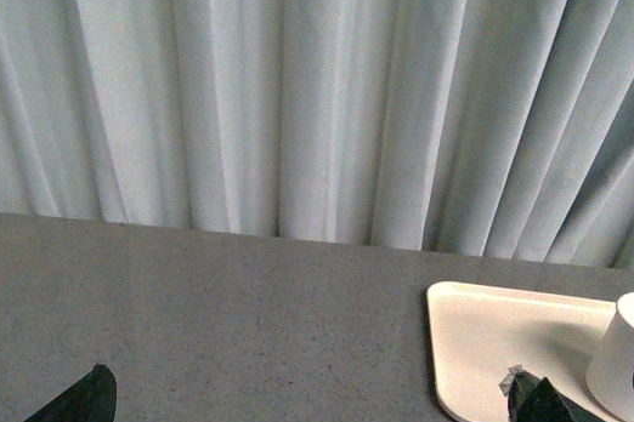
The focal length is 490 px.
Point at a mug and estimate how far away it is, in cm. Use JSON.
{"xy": [620, 375], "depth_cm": 38.9}
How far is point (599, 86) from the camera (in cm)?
52.4
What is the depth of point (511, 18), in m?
0.514
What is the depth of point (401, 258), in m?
0.672
